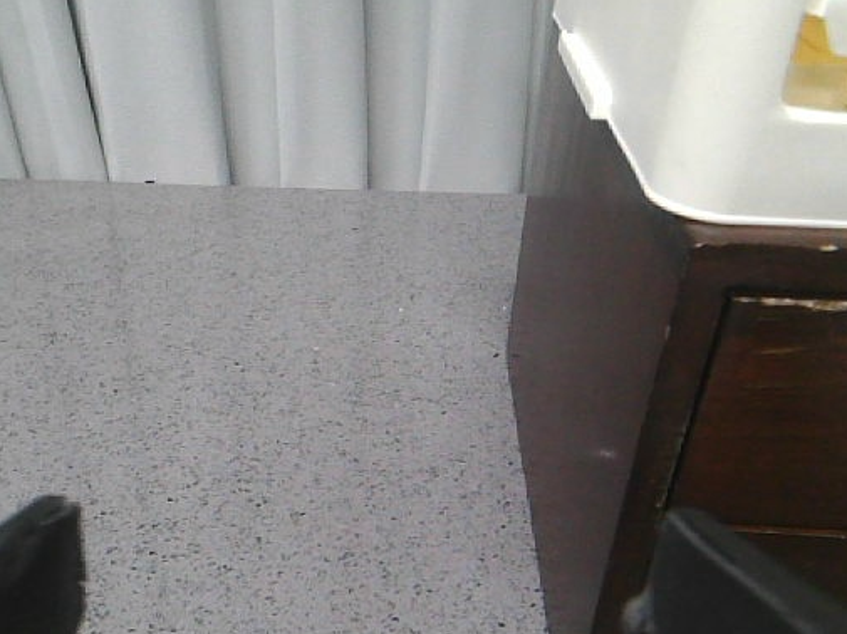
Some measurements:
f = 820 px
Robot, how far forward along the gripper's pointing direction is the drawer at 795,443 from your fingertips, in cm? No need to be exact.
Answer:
That'd be 11 cm.
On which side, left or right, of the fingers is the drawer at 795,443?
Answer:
Right, I think.
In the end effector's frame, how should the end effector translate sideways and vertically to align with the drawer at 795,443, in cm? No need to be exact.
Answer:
Move 12 cm right and 4 cm down.
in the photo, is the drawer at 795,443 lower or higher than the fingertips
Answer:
In the photo, the drawer at 795,443 appears higher than the fingertips.
